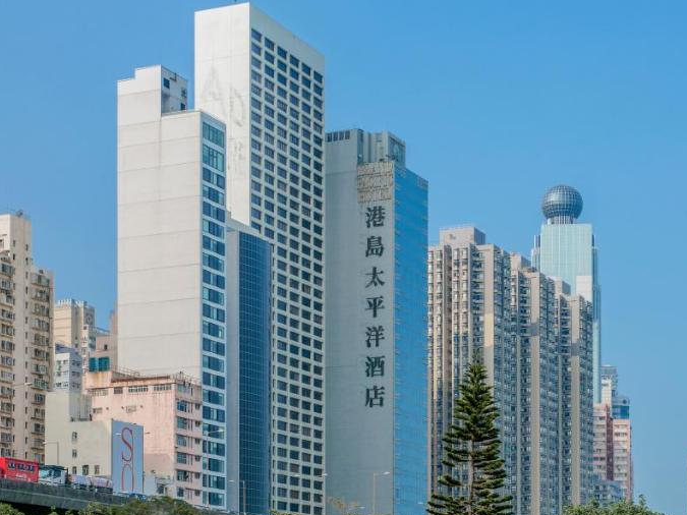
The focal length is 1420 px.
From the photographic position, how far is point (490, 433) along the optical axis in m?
52.3

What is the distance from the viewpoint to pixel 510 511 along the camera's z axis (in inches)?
2144

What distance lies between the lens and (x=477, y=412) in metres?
51.9

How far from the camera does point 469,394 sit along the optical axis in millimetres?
52123

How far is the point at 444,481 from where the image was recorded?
5247 centimetres
